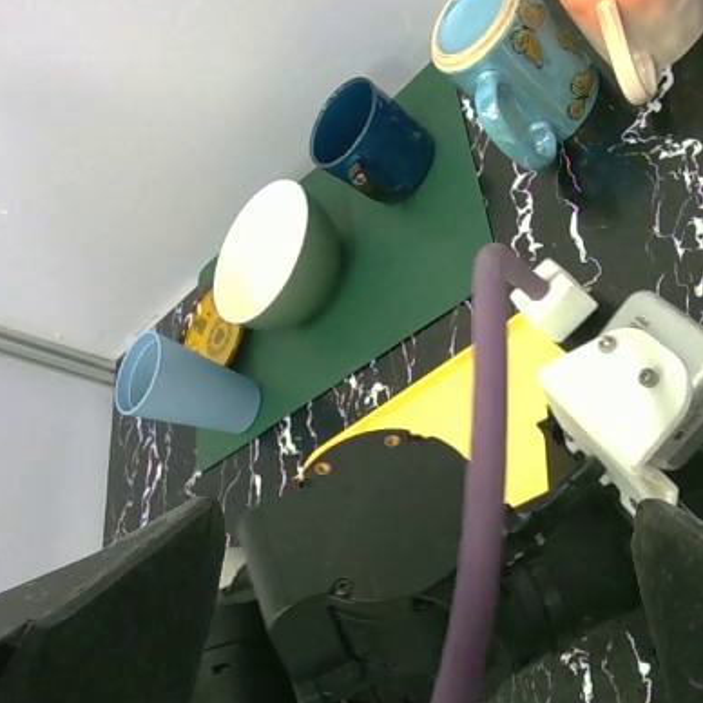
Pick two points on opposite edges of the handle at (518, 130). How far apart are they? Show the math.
Actual size ≈ 8.0 cm
Edges: (475, 89), (550, 162)
Size in pixels = √((550 - 475)² + (162 - 89)²) = 105 px
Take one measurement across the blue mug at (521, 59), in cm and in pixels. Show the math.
Actual size ≈ 8.8 cm
Edges: (475, 106), (557, 24)
Size in pixels = √((557 - 475)² + (106 - 24)²) = 116 px
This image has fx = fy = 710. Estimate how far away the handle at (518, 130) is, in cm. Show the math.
Depth = focal length · actual size / size in pixels = 710 · 8.0 / 105 = 54.1 cm
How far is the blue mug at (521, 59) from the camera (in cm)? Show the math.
Depth = focal length · actual size / size in pixels = 710 · 8.8 / 116 = 53.9 cm
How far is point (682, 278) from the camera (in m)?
0.469
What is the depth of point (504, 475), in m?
0.190
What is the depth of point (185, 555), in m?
0.127
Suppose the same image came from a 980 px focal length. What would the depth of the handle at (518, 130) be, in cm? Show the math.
Depth = focal length · actual size / size in pixels = 980 · 8.0 / 105 = 74.7 cm
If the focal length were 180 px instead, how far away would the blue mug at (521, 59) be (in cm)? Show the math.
Depth = focal length · actual size / size in pixels = 180 · 8.8 / 116 = 13.7 cm
